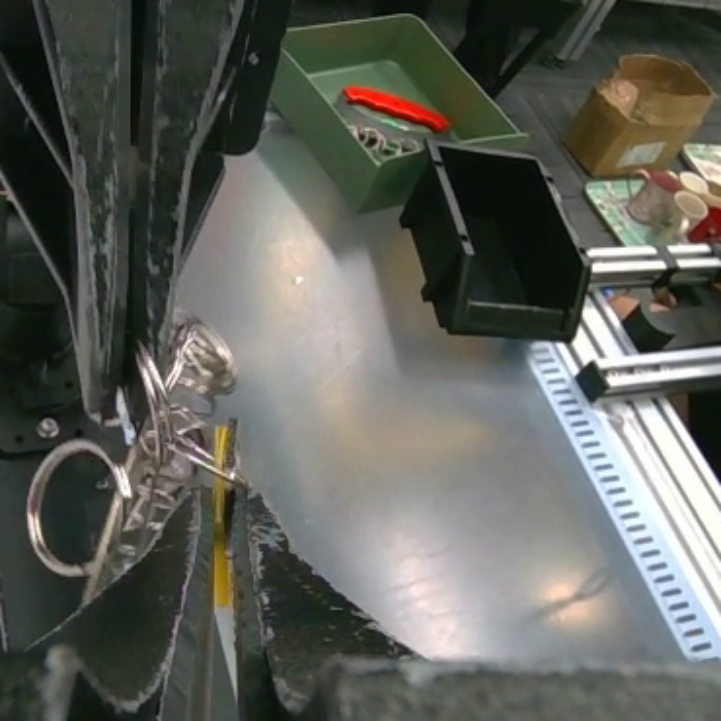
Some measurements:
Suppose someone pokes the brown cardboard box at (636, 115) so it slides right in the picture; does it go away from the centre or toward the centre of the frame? away from the centre
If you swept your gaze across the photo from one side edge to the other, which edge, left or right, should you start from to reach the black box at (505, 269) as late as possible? left
